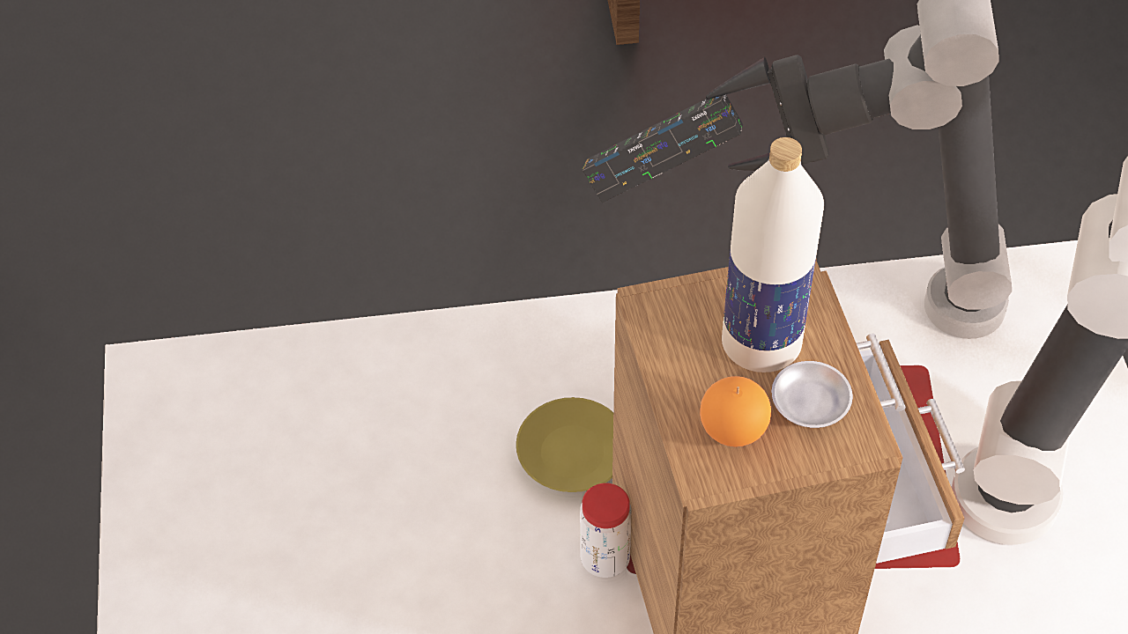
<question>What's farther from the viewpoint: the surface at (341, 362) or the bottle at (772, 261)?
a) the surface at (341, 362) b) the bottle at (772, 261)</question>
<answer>a</answer>
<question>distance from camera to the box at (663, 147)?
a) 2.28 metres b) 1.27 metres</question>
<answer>a</answer>
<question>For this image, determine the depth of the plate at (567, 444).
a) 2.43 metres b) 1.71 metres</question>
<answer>a</answer>
